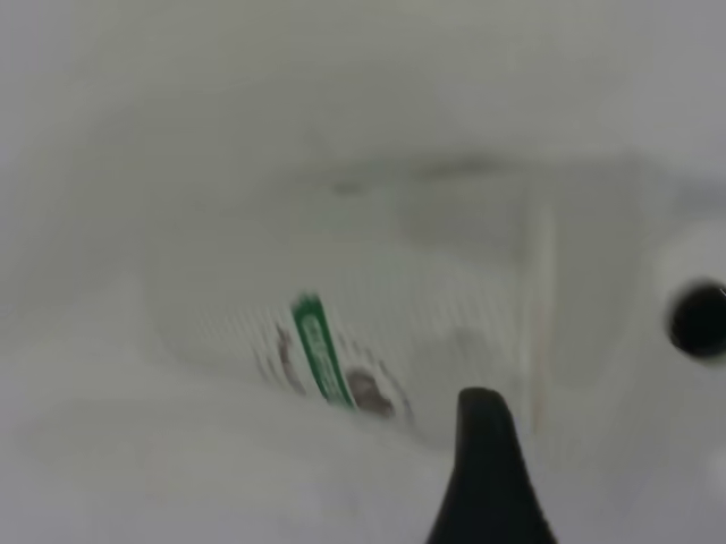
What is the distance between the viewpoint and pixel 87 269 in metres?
0.29

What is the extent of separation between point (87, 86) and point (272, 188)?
8.9 centimetres

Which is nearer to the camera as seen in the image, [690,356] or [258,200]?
[690,356]

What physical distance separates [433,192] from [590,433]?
0.352 ft

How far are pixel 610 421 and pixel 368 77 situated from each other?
6.23 inches

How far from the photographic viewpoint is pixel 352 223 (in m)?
0.27

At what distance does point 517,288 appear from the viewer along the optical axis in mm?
259

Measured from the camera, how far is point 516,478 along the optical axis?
0.311 ft

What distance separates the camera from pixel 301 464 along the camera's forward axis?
27.8cm

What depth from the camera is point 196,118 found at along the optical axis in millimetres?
281

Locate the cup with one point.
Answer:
(340, 329)

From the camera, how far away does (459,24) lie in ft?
0.86

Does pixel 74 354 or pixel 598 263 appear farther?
pixel 74 354

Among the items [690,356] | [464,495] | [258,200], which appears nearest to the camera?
[464,495]

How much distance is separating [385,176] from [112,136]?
0.11 m

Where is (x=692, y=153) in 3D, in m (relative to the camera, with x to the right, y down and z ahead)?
(0.115, -0.045, 0.251)

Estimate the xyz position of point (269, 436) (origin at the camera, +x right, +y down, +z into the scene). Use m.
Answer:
(-0.041, 0.063, 0.280)

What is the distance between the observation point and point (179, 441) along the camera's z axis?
287 mm
